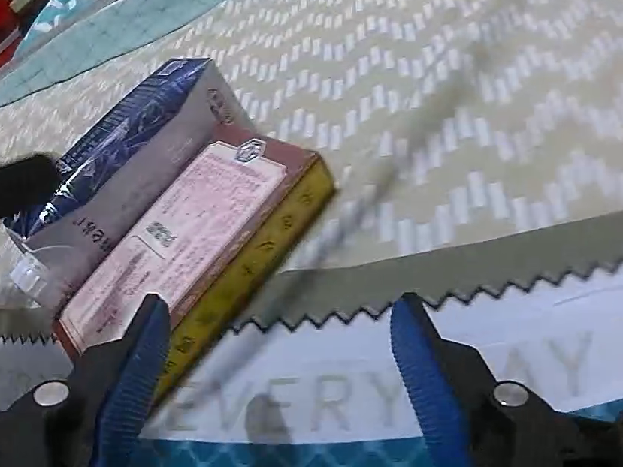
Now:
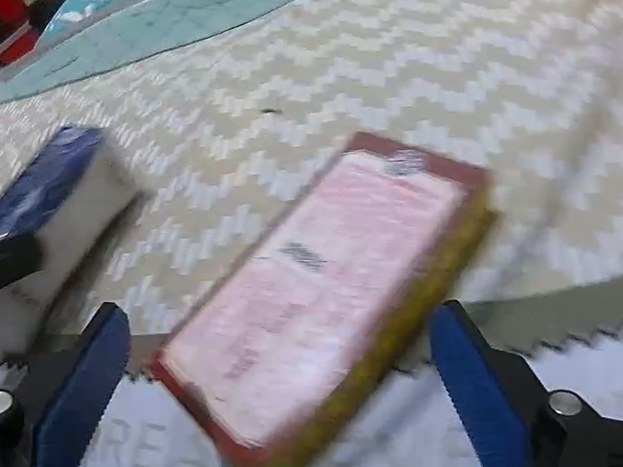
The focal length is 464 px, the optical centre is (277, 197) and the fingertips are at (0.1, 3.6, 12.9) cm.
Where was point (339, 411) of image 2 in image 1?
[178, 359]
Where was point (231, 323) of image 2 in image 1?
[106, 289]
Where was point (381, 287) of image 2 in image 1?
[205, 257]
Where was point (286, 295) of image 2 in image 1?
[144, 266]
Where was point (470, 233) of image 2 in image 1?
[300, 209]
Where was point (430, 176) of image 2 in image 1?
[265, 161]
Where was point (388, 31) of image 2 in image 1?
[293, 27]
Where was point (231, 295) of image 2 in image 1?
[108, 267]
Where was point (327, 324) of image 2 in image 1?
[165, 288]
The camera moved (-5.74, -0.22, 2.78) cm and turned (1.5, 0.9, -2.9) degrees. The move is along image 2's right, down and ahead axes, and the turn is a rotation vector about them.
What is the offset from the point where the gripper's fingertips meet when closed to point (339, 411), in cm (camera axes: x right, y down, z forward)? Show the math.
Same point in image 1: (178, 359)
Lens distortion: large, but it has little effect on this depth
With the camera's turn undone = (178, 359) rotated by (-1.5, -0.9, 2.9) degrees = (161, 368)
Disparity in x = 161 - 339 = -178 px
Pixels from centre = 161 - 277 = -116 px
Depth = (focal length · move right - pixels from centre · move ahead) / disparity = (464 · (-5.74) - (-116) · 2.78) / (-178) = (-2663.36 - (-322.48)) / (-178) = -2340.88 / (-178) = 13.2 cm
Right of the camera ≈ 1.9 cm
Down from the camera ≈ 6.7 cm
Offset = (right, down, depth) - fingertips = (1.9, 6.7, 13.2) - (0.1, 3.6, 12.9) = (1.8, 3.1, 0.3) cm
Would closing now pinch that exact spot? no
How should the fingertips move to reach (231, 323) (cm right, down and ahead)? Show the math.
Same point in image 1: (106, 289)
Lens distortion: too large to triangulate
Depth by eye ≈ 14.0 cm
Right of the camera = (x - centre x) · depth / focal length = (231 - 277) · 14.0 / 464 = -1.4 cm
Down from the camera = (y - centre y) · depth / focal length = (323 - 197) · 14.0 / 464 = 3.8 cm
Offset = (right, down, depth) - fingertips = (-1.4, 3.8, 14.0) - (0.1, 3.6, 12.9) = (-1.5, 0.2, 1.1) cm
Would closing now pinch that exact spot? maybe
